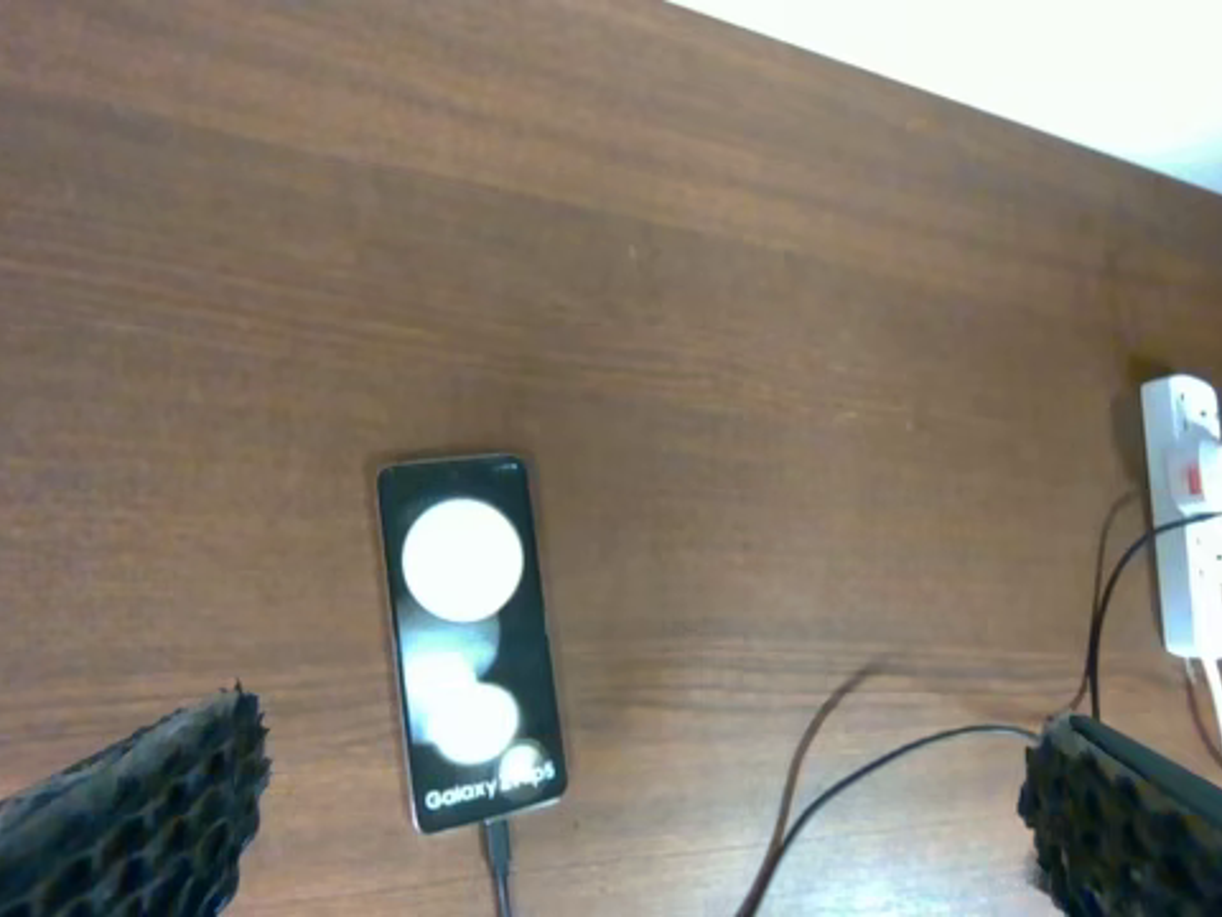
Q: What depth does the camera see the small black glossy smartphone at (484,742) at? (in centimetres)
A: 38 cm
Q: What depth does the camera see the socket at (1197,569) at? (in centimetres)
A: 59 cm
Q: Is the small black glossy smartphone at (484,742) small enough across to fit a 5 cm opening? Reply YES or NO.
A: NO
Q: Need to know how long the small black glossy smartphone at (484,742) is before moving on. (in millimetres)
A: 165 mm
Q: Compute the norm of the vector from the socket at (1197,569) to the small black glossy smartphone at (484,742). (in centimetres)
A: 52 cm
